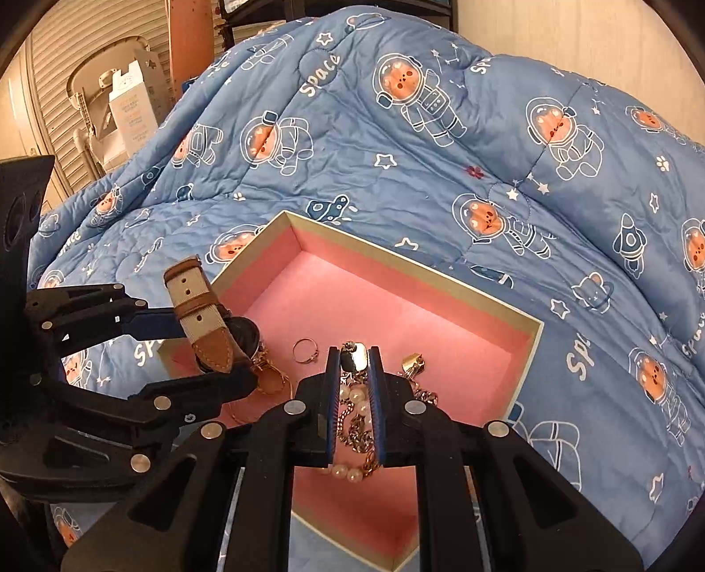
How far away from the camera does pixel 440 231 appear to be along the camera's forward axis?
26.5 cm

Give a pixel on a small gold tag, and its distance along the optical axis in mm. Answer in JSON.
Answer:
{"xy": [355, 356], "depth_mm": 121}

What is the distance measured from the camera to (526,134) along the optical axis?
0.722 feet

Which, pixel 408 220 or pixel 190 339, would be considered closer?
pixel 190 339

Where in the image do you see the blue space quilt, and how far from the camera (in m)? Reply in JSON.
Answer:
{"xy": [441, 175], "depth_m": 0.298}

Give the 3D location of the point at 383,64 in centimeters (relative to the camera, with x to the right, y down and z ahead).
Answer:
(3.8, -26.9, 24.9)

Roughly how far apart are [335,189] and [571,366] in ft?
0.990

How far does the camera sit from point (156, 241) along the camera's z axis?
0.299m

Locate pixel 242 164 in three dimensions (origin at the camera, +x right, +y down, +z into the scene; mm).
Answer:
(-153, -170, 331)

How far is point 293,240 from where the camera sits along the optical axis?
0.230 m

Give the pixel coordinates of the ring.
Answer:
(303, 350)

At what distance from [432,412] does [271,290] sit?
0.179 meters

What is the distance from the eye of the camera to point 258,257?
20.6 cm

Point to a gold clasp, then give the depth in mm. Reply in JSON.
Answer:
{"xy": [412, 364], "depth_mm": 166}

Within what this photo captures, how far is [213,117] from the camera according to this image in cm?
29.1

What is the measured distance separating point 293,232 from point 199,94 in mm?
359

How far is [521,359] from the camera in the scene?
0.127 metres

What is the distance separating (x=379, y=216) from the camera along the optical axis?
11.35 inches

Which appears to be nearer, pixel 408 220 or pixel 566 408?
pixel 566 408

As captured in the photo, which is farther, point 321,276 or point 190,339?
point 321,276

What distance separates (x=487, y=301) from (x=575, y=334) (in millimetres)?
106
